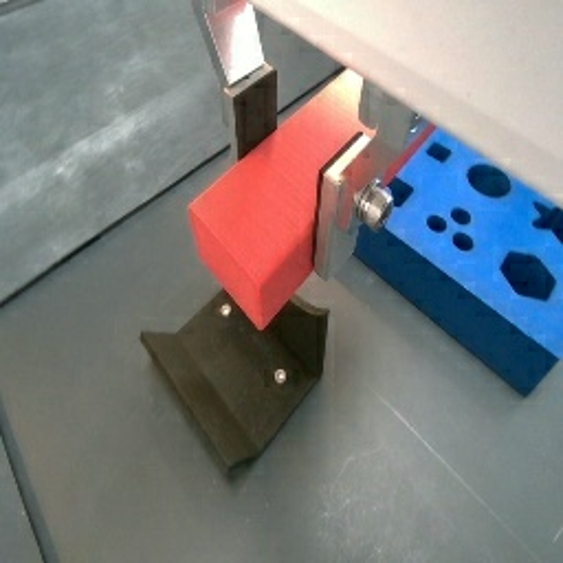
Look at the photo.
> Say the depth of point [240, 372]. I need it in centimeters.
30.5 centimeters.
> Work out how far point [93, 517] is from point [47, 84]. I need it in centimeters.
34.9 centimeters.
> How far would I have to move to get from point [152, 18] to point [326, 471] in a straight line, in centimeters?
45.2 centimeters.
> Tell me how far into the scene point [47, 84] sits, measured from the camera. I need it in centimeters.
38.5 centimeters.
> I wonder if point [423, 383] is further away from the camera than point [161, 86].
No.
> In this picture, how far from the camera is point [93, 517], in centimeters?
25.8 centimeters.
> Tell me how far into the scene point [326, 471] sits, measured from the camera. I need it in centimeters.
26.9 centimeters.
